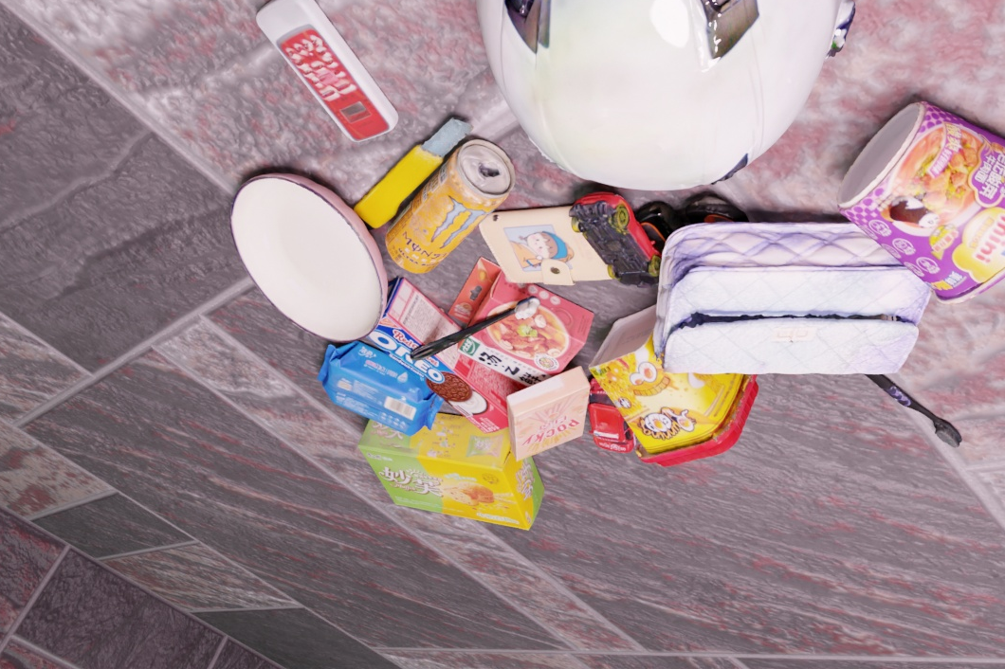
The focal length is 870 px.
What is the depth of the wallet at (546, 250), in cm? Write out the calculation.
Endpoints: (479, 226), (613, 278)
True size ~ 13.1 cm
Size in pixels = sqrt((613 - 479)**2 + (278 - 226)**2) = 144 px
Depth = focal length * true size / size in pixels = 870 * 13.1 / 144 = 79.1 cm
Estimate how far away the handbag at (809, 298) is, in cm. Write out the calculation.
Endpoints: (657, 295), (931, 295)
True size ~ 21.5 cm
Size in pixels = 931 - 657 = 274 px
Depth = focal length * true size / size in pixels = 870 * 21.5 / 274 = 68.3 cm
